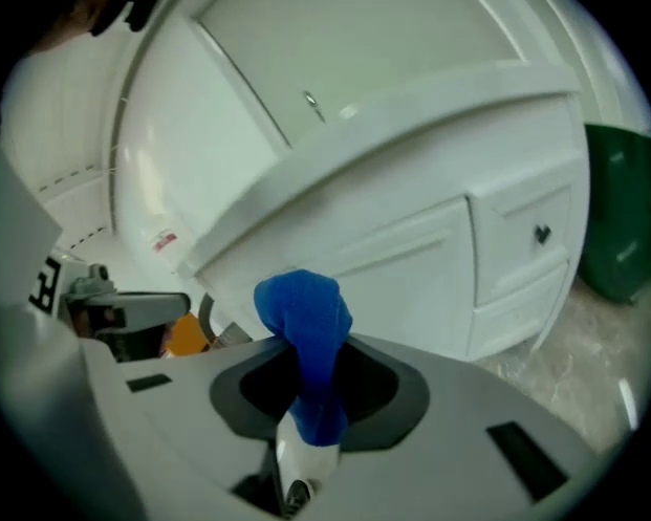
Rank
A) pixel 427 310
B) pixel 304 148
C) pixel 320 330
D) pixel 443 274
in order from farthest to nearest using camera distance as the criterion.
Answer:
pixel 427 310
pixel 443 274
pixel 304 148
pixel 320 330

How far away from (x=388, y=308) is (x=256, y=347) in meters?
0.283

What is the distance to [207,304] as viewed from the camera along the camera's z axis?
2.915 feet

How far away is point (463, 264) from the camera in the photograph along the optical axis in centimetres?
21.8

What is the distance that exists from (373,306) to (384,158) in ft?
0.847

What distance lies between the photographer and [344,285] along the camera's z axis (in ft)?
0.957

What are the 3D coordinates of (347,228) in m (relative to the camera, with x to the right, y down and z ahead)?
(0.033, -0.049, 0.232)

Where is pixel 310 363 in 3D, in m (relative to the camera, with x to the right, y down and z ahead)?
(-0.008, 0.056, 0.078)

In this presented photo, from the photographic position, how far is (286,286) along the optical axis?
0.302 feet

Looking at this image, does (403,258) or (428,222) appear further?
(403,258)

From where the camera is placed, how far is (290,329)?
0.081m

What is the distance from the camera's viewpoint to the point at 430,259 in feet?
0.750

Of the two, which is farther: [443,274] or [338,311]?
[443,274]

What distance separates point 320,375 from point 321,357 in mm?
13

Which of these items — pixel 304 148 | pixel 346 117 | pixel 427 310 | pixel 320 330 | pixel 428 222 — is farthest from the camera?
pixel 427 310

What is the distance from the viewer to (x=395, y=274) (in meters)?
0.257

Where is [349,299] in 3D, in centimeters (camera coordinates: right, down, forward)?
(4.8, 7.7, 30.7)

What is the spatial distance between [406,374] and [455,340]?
42.4 centimetres

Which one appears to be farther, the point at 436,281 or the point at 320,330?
the point at 436,281

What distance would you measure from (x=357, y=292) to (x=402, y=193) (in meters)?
0.188

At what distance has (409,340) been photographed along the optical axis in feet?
1.114

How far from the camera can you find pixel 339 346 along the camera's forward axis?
0.082 meters

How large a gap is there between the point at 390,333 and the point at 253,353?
353 millimetres
